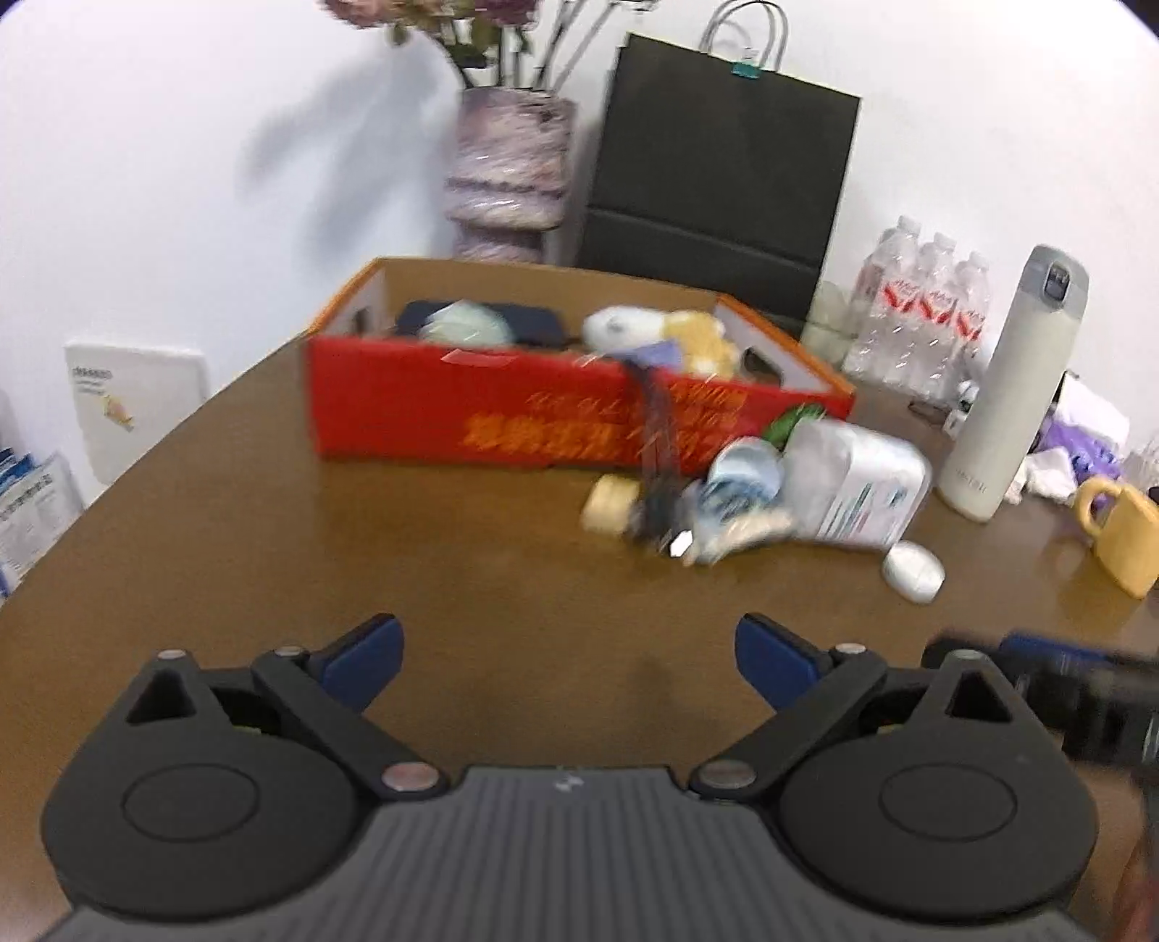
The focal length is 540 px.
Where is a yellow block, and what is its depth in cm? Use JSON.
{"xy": [609, 504], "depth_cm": 26.9}
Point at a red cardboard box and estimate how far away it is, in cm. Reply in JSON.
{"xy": [508, 428], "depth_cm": 28.2}
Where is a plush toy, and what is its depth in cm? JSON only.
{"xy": [653, 330], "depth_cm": 43.2}
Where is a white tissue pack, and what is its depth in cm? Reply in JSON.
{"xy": [855, 482], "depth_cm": 26.0}
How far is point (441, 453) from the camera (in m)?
0.286
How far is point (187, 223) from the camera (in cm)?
59.2
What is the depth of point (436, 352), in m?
0.250
